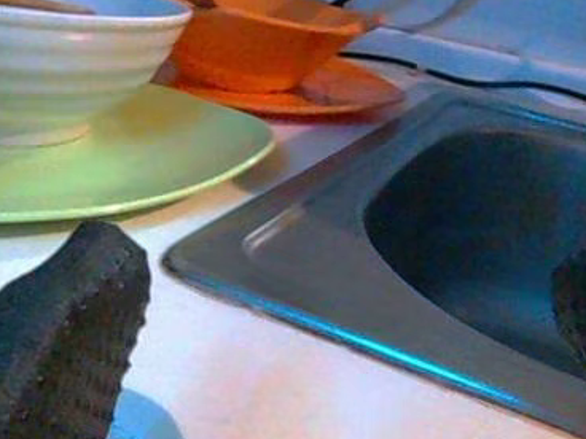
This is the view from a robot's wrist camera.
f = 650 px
Looking at point [239, 233] and point [445, 108], the camera sits closer to point [239, 233].
Looking at point [271, 274] and point [226, 333], the camera sits closer to point [226, 333].
Looking at point [499, 54] and point [335, 304], the camera sits closer to point [335, 304].
Point [276, 274] has a depth from the camera of 22.1 centimetres.
Point [239, 233] and point [499, 54] are 41.4 centimetres apart.
